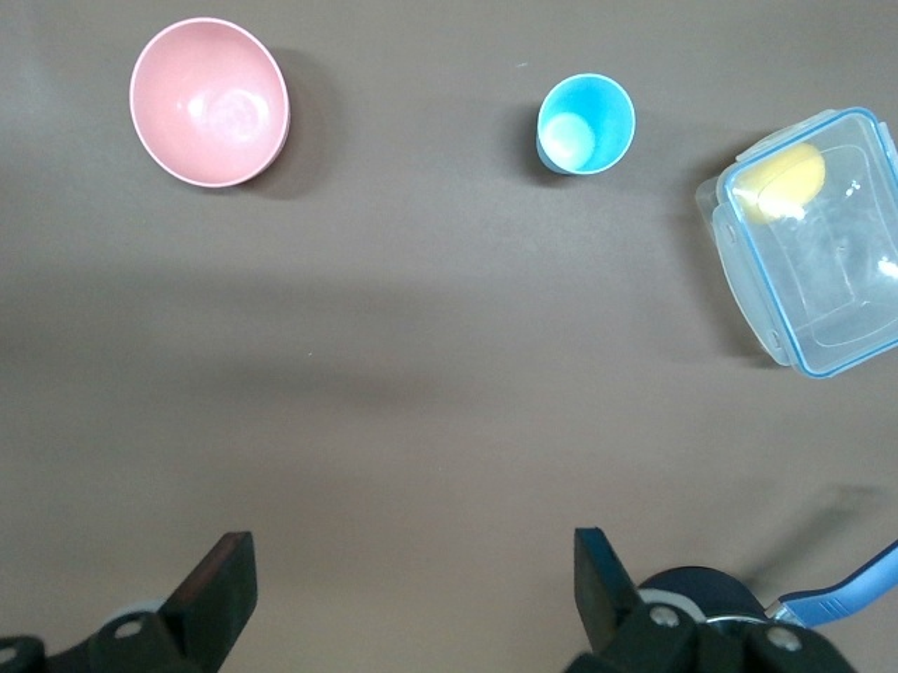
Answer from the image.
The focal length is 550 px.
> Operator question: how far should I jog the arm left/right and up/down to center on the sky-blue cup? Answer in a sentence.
The sideways and vertical offset from the gripper's axis to the sky-blue cup is 136 millimetres right and 222 millimetres up.
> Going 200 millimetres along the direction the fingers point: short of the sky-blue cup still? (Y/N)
Y.
